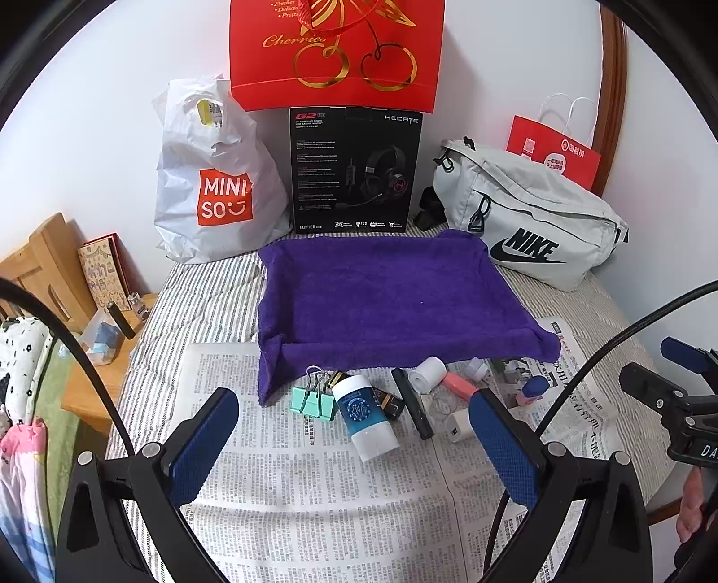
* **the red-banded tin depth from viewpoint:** can't see any red-banded tin
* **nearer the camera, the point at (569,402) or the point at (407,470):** the point at (407,470)
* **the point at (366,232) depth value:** 50.5 centimeters
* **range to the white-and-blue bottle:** 22.1 centimeters
